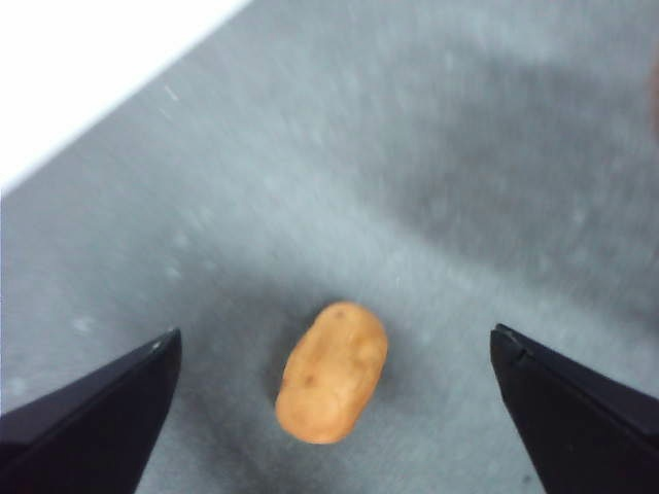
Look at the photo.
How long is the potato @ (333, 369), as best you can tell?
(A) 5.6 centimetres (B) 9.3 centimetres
B
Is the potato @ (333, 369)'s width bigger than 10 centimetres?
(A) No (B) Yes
A
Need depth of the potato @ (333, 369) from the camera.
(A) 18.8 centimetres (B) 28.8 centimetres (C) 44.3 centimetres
B
